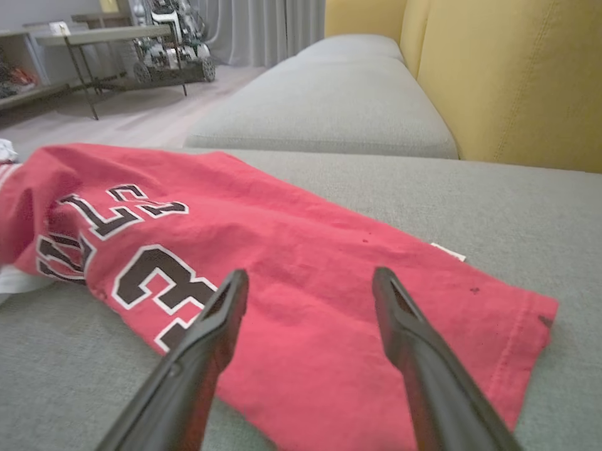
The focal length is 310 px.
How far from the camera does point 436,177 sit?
13.20 inches

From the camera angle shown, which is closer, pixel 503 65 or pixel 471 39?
pixel 503 65

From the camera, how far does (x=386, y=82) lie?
2.850ft

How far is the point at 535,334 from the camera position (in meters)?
0.159

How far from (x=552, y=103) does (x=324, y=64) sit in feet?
2.546

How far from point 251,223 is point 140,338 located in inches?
3.75

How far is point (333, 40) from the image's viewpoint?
208.4cm

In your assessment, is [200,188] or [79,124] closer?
[200,188]

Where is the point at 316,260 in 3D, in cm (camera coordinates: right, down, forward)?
(1.0, 2.1, 18.7)

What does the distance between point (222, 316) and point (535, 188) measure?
1.175ft

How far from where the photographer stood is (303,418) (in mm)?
127

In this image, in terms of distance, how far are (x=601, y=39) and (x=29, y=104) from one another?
3.277 meters

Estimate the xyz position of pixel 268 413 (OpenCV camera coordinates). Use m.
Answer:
(-0.015, 0.083, 0.130)

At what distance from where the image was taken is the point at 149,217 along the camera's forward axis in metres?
0.196

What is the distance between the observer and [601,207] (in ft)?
0.956

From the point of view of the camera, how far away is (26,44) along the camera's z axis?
1992mm

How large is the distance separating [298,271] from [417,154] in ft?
1.570

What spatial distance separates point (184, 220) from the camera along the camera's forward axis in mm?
199

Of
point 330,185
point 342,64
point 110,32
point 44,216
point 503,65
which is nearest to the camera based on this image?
point 44,216

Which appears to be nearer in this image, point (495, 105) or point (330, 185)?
point (330, 185)

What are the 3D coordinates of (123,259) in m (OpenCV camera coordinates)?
(-0.108, 0.021, 0.188)

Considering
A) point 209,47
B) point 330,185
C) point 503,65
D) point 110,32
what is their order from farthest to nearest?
point 209,47, point 110,32, point 503,65, point 330,185

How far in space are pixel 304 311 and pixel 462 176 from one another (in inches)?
10.47
